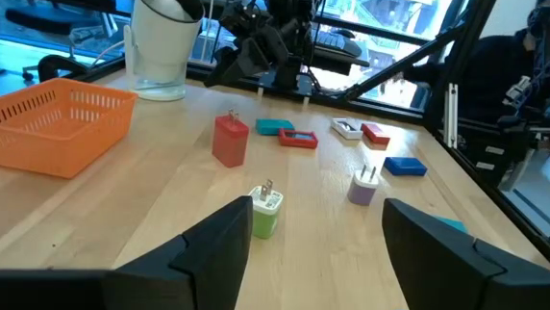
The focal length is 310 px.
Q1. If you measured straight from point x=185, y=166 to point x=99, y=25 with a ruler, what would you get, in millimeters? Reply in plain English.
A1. Straight line: 2763 mm.

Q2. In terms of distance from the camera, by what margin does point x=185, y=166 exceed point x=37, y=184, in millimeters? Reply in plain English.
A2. 81 mm behind.

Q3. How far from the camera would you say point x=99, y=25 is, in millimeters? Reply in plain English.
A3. That's 2586 mm.

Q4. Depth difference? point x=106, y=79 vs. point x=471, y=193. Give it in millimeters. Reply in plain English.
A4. Point x=106, y=79 sits 141 mm further back.

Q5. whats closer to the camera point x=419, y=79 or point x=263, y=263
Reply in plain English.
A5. Looks like point x=263, y=263.

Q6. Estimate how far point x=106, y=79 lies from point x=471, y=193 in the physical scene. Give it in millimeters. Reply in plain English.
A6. Approximately 697 mm.

